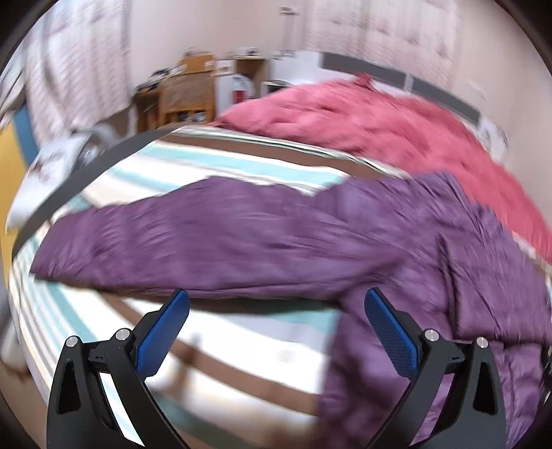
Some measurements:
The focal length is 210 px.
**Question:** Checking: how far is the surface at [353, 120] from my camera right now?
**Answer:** 23.0 in.

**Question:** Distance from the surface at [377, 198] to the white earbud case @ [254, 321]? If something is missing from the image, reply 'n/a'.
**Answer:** n/a

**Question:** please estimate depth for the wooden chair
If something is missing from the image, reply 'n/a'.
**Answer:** 39.1 in.

